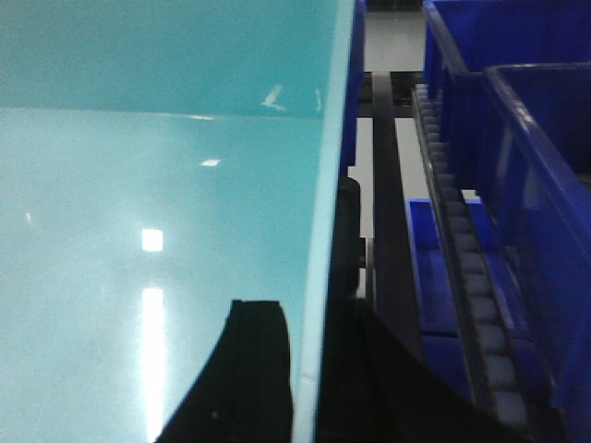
Relative to the camera, point (91, 171) sits at a depth of 212 millimetres.
Checking point (473, 154) against point (216, 191), the farther from the camera turns out to be point (473, 154).
Ranking point (510, 55) and point (388, 414) by depth, the farther comes out as point (510, 55).
The distance from the camera to point (380, 187) comes out to 605 millimetres.
In camera coordinates, point (21, 334) has a depth of 197 millimetres.
